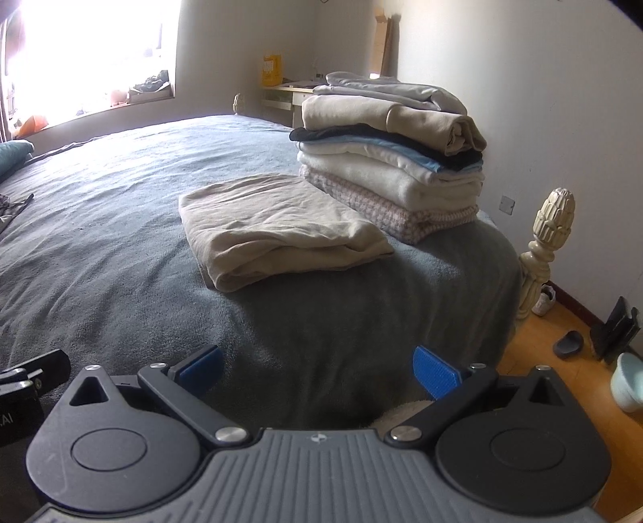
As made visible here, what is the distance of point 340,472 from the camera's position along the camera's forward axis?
4.6 centimetres

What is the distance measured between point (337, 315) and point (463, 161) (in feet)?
0.978

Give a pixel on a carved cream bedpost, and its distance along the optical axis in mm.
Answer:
(547, 237), 452 mm

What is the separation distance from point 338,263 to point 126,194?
0.481 metres

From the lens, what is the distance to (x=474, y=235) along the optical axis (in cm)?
47.1

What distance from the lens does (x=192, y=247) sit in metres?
0.289

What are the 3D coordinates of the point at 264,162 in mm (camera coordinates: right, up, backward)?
(-131, 274, -673)

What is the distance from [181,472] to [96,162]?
3.350 ft

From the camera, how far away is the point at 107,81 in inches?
65.27

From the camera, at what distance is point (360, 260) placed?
34.2 cm

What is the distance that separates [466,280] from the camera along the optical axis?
14.90 inches

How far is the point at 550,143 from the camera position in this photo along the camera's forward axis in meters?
1.010

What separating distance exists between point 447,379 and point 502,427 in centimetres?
4.1

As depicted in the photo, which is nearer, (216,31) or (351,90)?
(351,90)

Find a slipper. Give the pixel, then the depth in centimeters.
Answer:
(569, 344), 91.7 centimeters

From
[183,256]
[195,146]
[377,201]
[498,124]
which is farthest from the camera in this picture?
[498,124]

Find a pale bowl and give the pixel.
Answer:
[629, 386]

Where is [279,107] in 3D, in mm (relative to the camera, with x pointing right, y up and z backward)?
(-281, 1202, -1873)

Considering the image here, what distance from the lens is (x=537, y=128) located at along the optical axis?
3.403ft

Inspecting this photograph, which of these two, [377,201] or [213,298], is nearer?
[213,298]

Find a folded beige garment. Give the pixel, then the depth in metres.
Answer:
[277, 225], 0.320 metres
